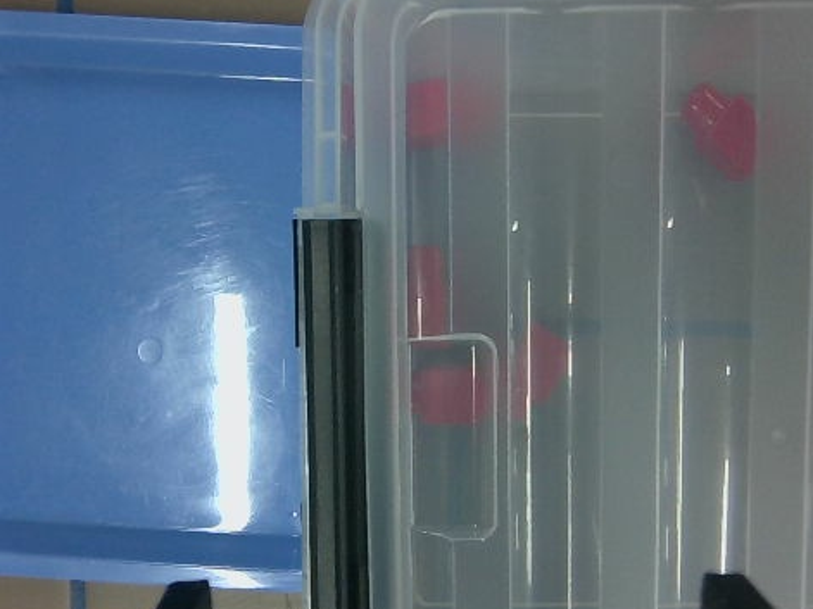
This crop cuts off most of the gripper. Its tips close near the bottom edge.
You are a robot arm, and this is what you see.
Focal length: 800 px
The lateral move that lines the hand up with the lid at column 106, row 389 is seven inches to the left.
The forward distance from the fingertips along the gripper's pointing direction to the lid at column 106, row 389 is thirteen inches.
